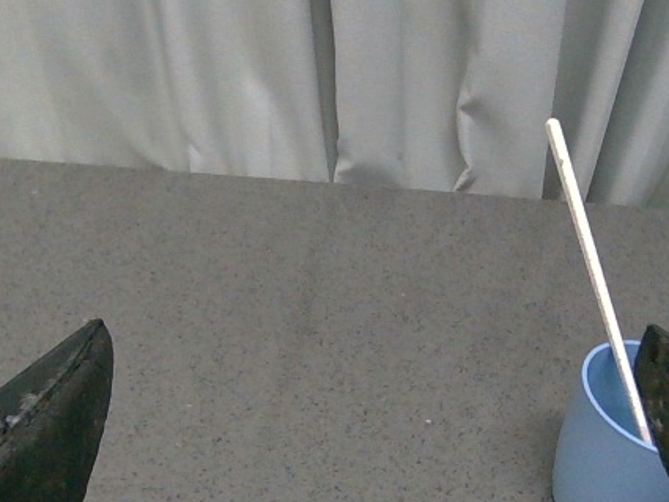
**Locate the chopstick with one point.**
[592, 258]

